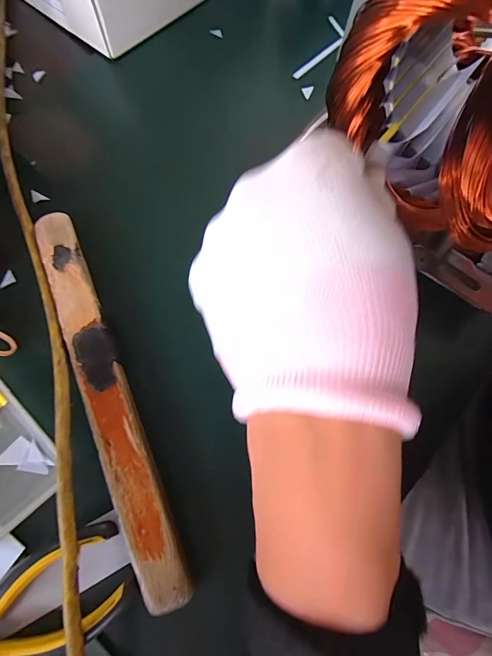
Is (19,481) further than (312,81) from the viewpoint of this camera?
No

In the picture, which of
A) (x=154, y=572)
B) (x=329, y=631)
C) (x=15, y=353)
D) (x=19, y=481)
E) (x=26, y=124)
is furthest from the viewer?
(x=26, y=124)

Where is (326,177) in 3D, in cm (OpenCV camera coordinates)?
(2.6, -4.8, 11.6)

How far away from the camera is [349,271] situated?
0.115 metres

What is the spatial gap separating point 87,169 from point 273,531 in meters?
0.327

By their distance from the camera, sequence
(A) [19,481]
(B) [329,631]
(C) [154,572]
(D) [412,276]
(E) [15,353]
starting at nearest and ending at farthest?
(B) [329,631]
(D) [412,276]
(C) [154,572]
(A) [19,481]
(E) [15,353]

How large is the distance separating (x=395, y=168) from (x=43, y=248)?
0.249 meters

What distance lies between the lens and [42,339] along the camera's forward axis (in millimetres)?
259

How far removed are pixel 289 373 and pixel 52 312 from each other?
199 millimetres

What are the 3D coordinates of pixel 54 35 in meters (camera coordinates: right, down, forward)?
(-0.197, -0.299, 0.384)

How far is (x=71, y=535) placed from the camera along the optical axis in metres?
0.186

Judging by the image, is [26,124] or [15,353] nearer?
[15,353]

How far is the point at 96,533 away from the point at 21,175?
0.292 meters

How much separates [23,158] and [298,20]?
324 millimetres

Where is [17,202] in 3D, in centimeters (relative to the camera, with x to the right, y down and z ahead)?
(-18.1, -9.8, 28.8)

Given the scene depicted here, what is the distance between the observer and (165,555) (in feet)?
0.625

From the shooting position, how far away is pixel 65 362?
231mm

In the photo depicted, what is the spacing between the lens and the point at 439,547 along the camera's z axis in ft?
1.107

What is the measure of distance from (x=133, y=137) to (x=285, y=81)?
0.163 metres

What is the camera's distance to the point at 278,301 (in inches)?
5.03

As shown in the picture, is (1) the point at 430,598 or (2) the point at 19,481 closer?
(2) the point at 19,481

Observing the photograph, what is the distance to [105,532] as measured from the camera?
198 mm

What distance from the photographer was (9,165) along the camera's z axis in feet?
1.003
